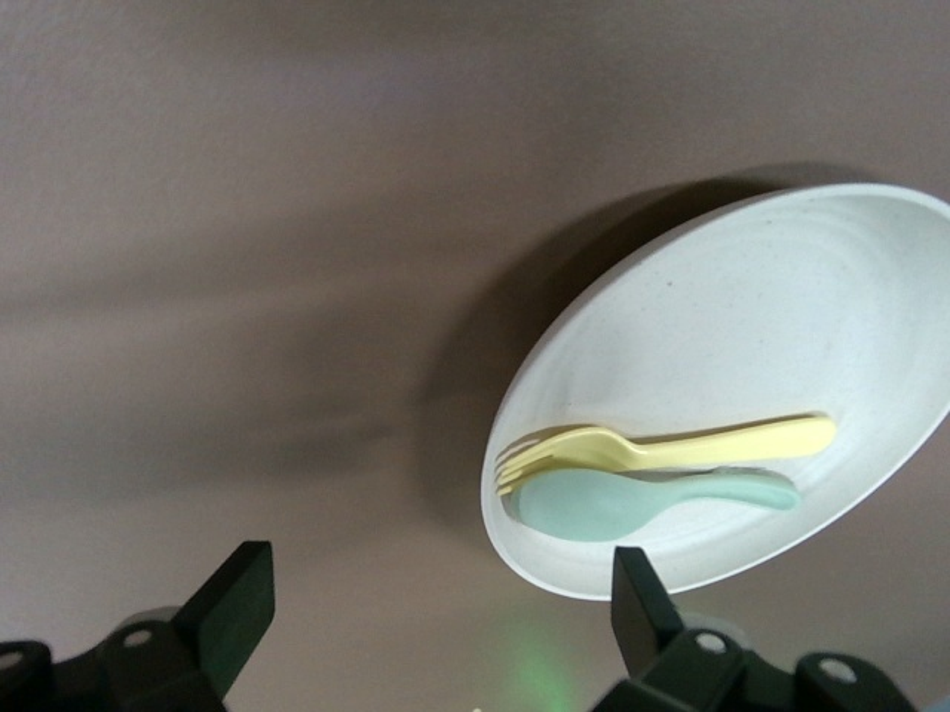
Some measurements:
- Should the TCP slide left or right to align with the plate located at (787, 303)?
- right
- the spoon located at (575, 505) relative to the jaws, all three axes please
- right by 1.9 in, up by 0.1 in, forward by 2.3 in
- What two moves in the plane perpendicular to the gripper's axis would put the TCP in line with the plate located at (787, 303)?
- right by 4.9 in, up by 3.1 in
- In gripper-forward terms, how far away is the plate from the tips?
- 2.1 in
